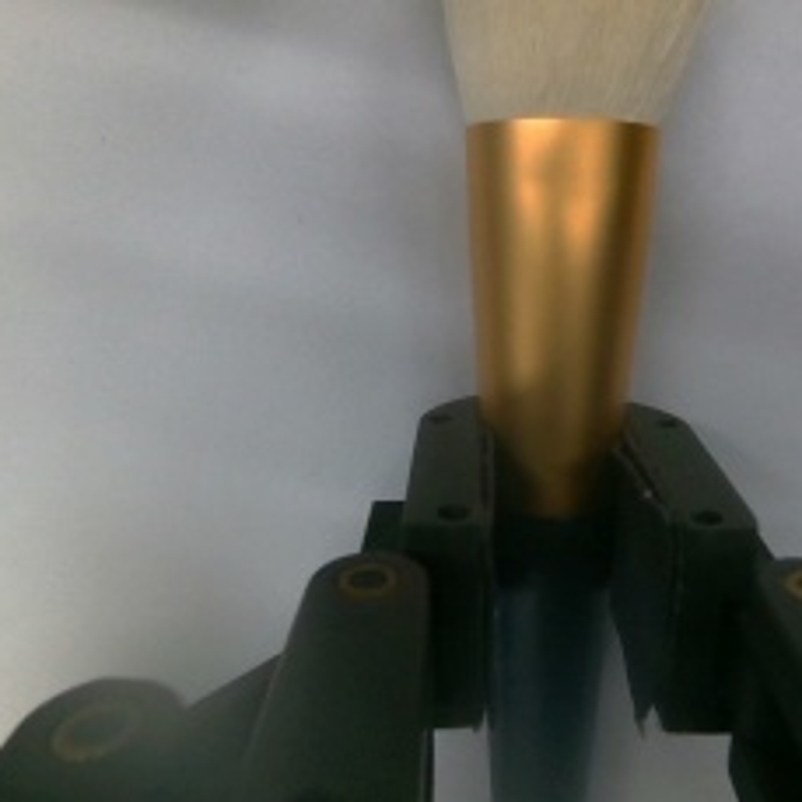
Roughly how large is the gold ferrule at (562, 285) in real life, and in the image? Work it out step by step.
Actual span ≈ 3.9 cm
Endpoints: (562, 120), (562, 516)
Apparent span = 516 - 120 = 396 px
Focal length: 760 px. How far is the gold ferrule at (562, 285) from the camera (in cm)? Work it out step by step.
Depth = focal length * actual span / apparent span = 760 * 3.9 / 396 = 7.5 cm
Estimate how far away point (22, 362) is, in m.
0.110
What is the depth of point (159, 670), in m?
0.121
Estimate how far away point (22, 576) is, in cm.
11.9
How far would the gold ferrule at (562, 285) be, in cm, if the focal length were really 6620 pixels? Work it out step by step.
Depth = focal length * actual span / apparent span = 6620 * 3.9 / 396 = 65.2 cm
